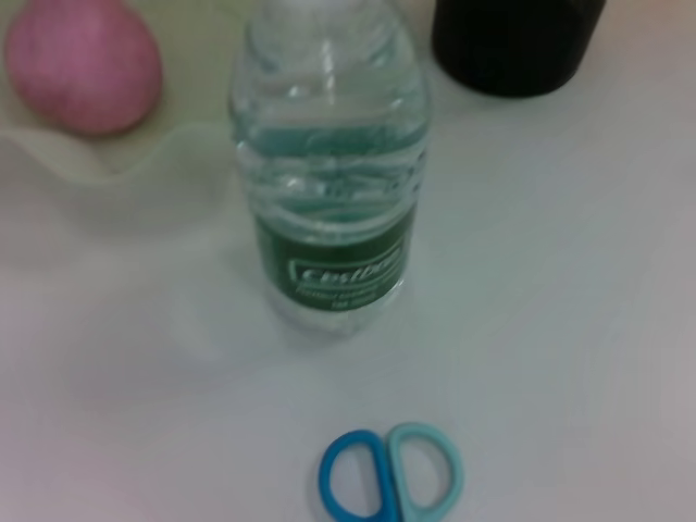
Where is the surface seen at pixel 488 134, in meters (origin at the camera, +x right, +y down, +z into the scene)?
(0.073, -0.064, 0.328)

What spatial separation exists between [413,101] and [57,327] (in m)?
0.18

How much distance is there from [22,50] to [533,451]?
0.878 feet

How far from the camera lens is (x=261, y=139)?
0.18 metres

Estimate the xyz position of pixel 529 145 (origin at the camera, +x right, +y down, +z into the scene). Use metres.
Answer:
(0.092, -0.058, 0.324)

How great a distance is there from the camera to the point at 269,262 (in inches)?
9.61

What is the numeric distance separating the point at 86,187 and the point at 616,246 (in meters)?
0.24

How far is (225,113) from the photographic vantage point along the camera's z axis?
12.98 inches

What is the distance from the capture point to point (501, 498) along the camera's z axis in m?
0.25

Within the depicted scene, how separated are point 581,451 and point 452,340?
0.06m

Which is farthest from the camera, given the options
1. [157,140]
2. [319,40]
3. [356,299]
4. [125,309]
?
[157,140]

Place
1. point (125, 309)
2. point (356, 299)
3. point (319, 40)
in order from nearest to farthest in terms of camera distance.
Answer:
point (319, 40), point (356, 299), point (125, 309)

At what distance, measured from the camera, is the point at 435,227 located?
30.2 centimetres

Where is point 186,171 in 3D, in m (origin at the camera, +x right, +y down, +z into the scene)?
(-0.073, -0.044, 0.317)

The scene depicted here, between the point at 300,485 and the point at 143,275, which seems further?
the point at 143,275

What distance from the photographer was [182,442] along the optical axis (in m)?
0.26

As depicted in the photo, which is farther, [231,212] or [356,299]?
[231,212]

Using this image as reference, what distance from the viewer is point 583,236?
29.9cm

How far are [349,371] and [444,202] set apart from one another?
0.09 meters

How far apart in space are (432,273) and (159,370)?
12.3cm

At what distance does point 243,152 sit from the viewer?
0.639ft

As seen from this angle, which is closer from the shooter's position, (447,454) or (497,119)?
(447,454)

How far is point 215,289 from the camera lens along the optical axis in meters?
0.29
